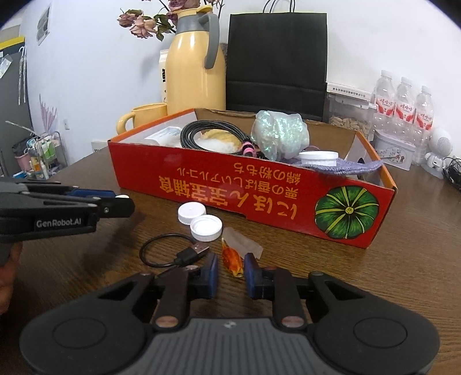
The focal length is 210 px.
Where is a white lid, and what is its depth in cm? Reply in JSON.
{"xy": [207, 227], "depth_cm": 19.7}
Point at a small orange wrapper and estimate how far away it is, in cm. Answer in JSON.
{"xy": [231, 258], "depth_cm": 16.5}
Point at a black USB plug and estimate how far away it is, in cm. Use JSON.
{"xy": [196, 251], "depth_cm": 17.0}
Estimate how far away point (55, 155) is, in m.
1.18
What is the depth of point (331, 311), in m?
0.06
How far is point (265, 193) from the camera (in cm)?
19.2
